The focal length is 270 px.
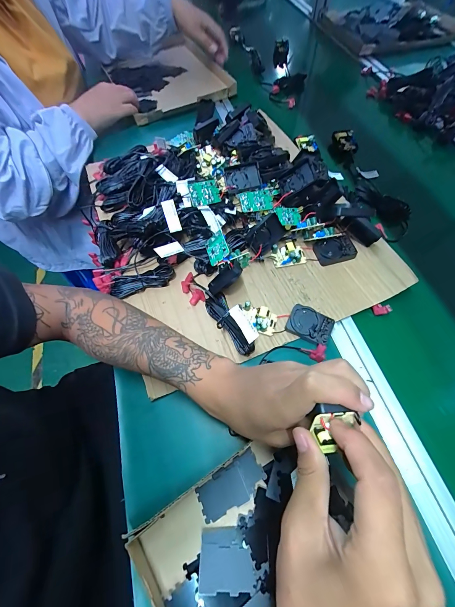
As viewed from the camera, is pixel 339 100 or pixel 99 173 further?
pixel 339 100

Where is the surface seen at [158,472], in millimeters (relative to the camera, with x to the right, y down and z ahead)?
(-79, 195, 312)

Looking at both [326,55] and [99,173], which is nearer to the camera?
[99,173]

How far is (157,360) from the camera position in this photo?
30.1 cm

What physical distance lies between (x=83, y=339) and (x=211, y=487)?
0.223 m

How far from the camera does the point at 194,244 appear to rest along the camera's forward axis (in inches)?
17.25

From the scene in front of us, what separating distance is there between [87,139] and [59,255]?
1.036 ft

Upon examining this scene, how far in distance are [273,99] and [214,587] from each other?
0.953m

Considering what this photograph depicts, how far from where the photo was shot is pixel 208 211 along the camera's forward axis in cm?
43.1

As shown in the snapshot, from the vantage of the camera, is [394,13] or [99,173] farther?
[394,13]

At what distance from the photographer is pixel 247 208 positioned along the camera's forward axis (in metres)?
0.441

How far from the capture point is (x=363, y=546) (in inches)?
5.44

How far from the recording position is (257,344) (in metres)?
0.372

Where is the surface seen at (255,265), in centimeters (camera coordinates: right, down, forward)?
(4.5, -6.0, 43.2)

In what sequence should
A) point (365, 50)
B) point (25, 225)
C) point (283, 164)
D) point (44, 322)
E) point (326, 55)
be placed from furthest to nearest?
point (326, 55) > point (365, 50) > point (25, 225) > point (283, 164) > point (44, 322)

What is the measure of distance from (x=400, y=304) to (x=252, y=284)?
0.837 meters

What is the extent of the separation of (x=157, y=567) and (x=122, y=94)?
0.850m

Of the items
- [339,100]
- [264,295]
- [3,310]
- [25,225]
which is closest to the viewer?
[3,310]

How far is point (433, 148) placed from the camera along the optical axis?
0.614 meters

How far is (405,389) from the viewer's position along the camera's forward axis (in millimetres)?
1022

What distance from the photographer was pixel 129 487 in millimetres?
303

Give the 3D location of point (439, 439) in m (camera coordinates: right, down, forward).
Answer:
(0.693, 0.445, 0.878)

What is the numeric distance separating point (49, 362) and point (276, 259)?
121.5 centimetres
